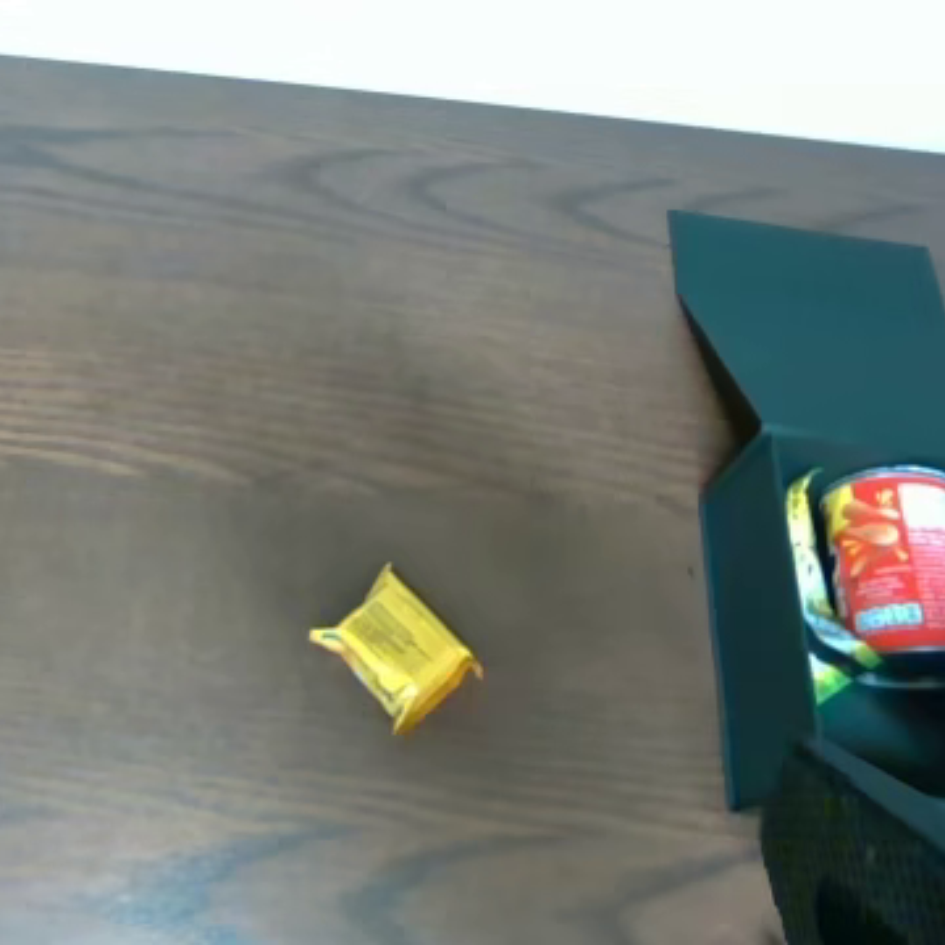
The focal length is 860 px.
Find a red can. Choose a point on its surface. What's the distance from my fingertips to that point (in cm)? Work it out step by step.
Where the fingertips would meet: at (359, 775), depth ≈ 9.5 cm
Red can: at (906, 591), depth ≈ 42.2 cm
Forward = object depth - fingertip depth = 42.2 - 9.5 = 32.7 cm
Right of the fingertips ≈ 27.0 cm
Down from the fingertips ≈ 2.5 cm
Total distance = √(forward² + right² + down²) = √(32.7² + 27.0² + 2.5²) = 42.5 cm
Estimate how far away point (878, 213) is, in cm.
64.8
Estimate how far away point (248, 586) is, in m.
0.463
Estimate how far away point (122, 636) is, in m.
0.444
